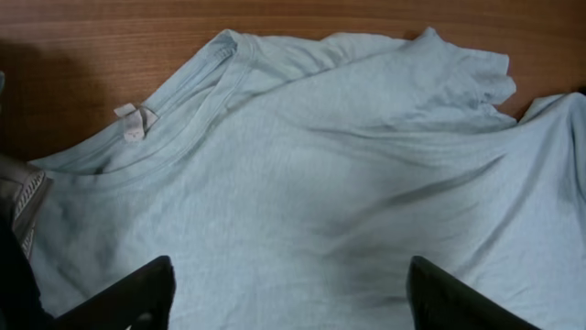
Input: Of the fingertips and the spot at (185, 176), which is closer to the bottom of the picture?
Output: The fingertips are nearer the bottom of the picture than the spot at (185, 176).
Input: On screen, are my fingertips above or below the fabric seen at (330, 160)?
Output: In the photo, the fingertips are below the fabric seen at (330, 160).
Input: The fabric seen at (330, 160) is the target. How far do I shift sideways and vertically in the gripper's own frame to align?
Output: It's 3.9 cm to the right and 5.7 cm down.
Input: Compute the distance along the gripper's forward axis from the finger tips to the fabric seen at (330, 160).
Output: Looks like 20.5 cm.
